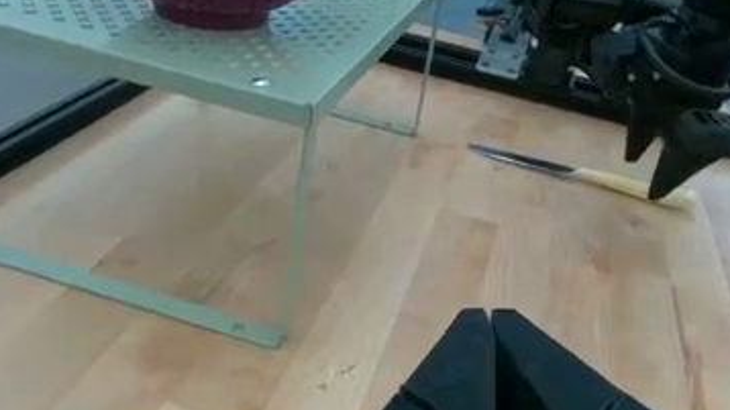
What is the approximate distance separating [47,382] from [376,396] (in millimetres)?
167

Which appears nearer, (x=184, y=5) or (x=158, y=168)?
(x=184, y=5)

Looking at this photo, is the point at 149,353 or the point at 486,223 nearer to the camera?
the point at 149,353

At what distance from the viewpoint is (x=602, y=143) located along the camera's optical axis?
67.8cm

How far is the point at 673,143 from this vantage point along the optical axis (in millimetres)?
494

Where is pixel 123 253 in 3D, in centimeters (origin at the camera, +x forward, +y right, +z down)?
(43.5, -15.3, 3.1)

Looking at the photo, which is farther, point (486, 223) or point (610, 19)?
point (610, 19)

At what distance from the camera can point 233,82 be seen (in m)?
0.311

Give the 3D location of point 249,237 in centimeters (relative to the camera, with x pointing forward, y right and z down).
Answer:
(46.6, -7.9, 2.3)

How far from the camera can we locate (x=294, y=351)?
1.245 ft

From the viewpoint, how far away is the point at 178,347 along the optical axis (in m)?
0.372

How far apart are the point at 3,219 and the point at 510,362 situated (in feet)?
1.450

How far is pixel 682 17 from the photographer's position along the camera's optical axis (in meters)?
0.493

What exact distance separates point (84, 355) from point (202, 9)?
19.2cm

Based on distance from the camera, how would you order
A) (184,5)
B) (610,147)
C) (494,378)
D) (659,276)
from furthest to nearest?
(610,147), (659,276), (184,5), (494,378)

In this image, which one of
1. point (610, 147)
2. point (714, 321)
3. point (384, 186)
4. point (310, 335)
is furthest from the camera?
point (610, 147)

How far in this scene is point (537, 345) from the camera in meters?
0.087

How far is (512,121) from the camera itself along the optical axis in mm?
697

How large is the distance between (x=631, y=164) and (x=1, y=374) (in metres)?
0.560

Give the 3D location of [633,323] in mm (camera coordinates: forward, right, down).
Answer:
(436, 184, 81)

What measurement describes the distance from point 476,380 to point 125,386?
0.309 m

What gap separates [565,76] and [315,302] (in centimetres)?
46.5

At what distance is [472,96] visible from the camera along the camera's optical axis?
73.5 centimetres
